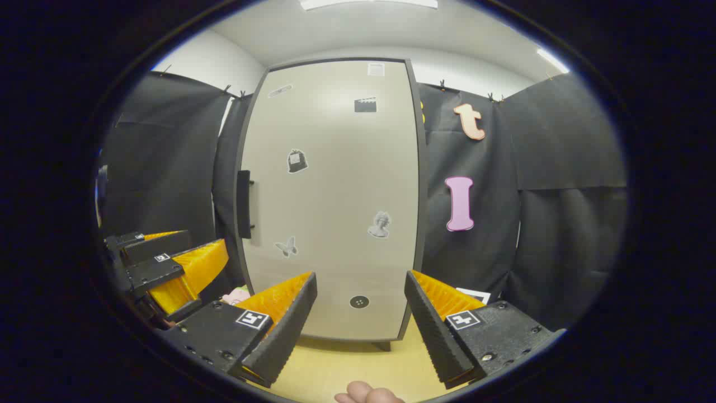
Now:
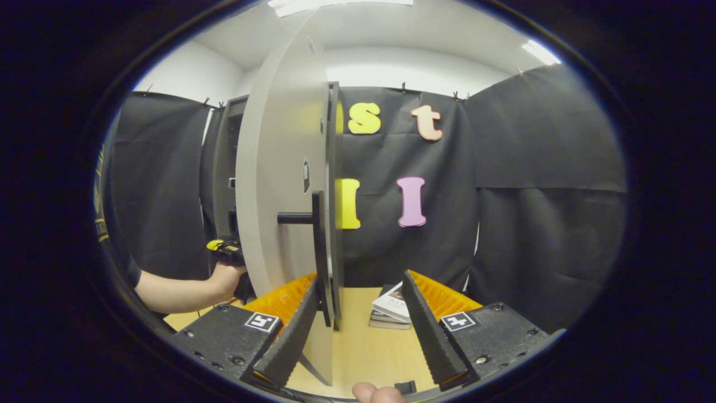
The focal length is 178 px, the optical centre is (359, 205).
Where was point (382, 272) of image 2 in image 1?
hidden
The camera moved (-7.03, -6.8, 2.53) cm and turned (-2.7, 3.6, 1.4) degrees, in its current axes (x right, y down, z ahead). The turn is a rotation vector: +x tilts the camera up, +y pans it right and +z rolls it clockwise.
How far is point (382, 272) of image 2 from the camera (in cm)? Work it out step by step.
In image 1: hidden, so can't triangulate
Depth: about 82.0 cm
